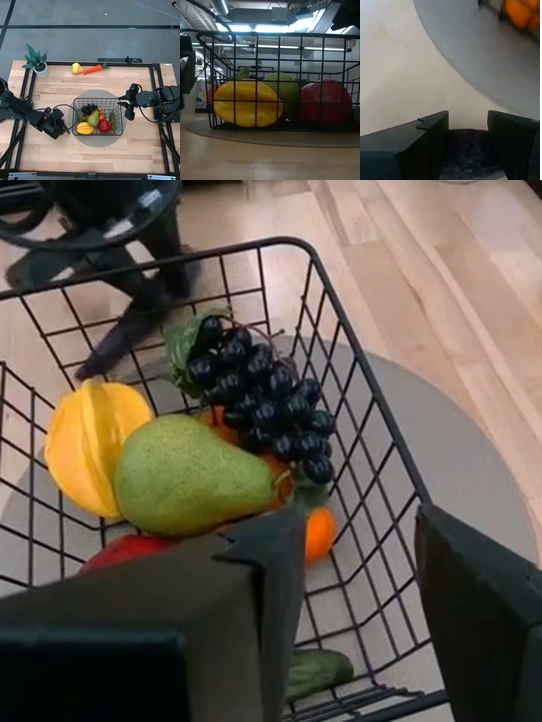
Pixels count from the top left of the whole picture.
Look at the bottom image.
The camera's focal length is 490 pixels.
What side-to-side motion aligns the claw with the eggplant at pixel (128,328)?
15.8 cm to the left
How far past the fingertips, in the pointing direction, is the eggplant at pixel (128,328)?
32.5 cm
